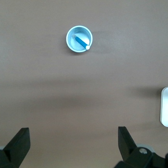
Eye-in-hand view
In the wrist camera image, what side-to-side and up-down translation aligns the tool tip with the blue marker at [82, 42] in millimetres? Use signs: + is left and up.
[-9, 133]
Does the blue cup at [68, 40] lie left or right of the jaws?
left
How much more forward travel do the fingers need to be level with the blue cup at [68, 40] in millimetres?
382
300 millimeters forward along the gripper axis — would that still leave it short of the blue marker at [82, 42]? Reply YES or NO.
YES
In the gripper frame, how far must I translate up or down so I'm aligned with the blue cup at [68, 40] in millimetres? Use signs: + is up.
141
